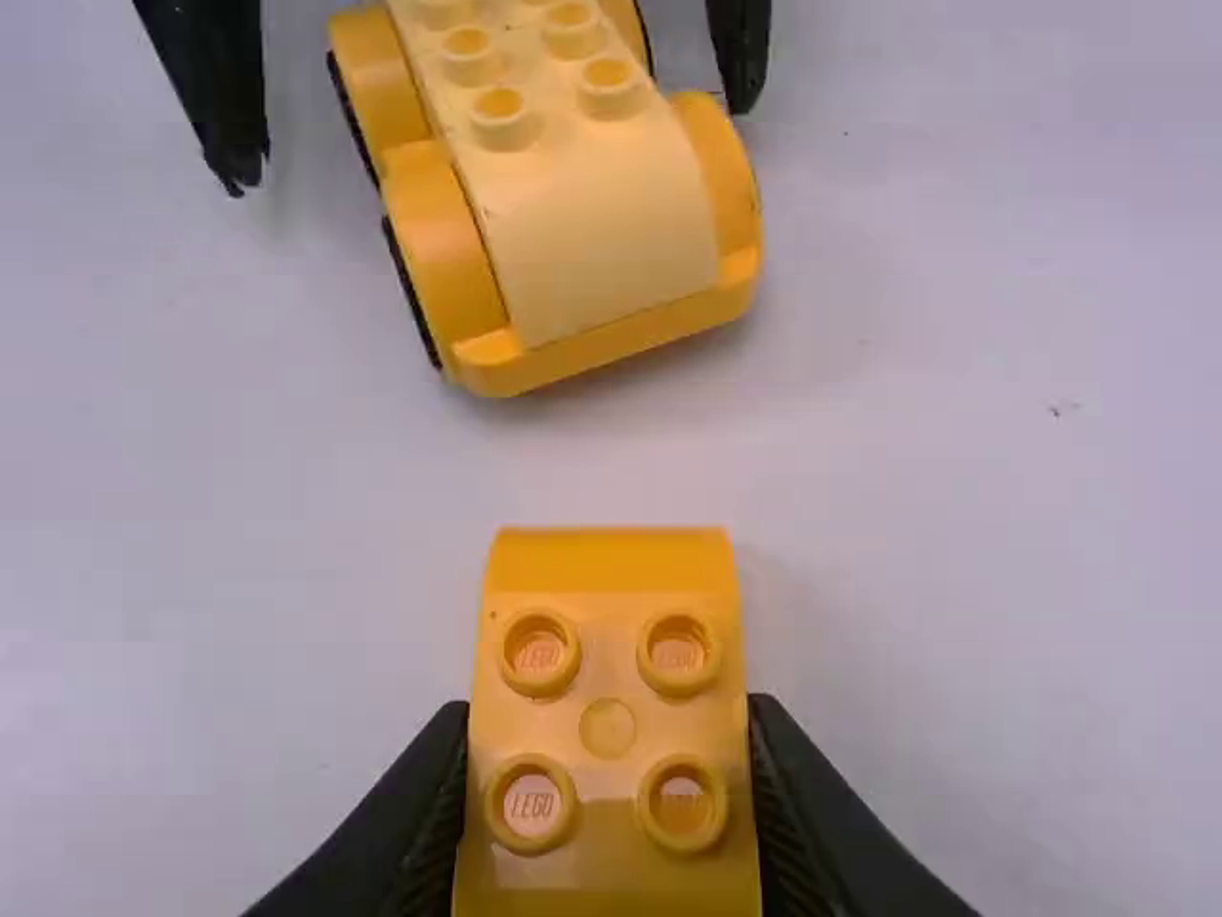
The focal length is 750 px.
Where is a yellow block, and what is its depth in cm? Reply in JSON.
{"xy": [608, 768], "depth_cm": 8.0}
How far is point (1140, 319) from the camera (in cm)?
13.6
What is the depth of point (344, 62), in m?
0.125
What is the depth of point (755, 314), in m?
0.140
